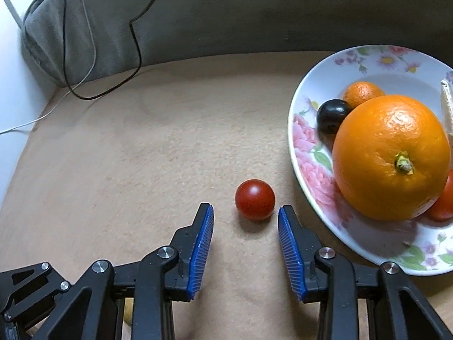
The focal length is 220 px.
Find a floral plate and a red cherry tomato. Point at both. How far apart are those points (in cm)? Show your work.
Floral plate: pixel (424, 246), depth ≈ 8.1 cm
Red cherry tomato: pixel (254, 194), depth ≈ 12.4 cm
Offset in the image plane ≈ 9.4 cm
Depth offset = 12.4 - 8.1 = 4.3 cm
Distance = √(offset in the image plane² + depth offset²) = √(9.4² + 4.3²) = 10.3 cm
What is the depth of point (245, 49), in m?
0.23
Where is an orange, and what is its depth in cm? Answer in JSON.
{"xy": [390, 155], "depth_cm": 6.7}
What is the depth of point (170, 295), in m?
0.07
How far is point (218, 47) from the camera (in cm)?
23.6
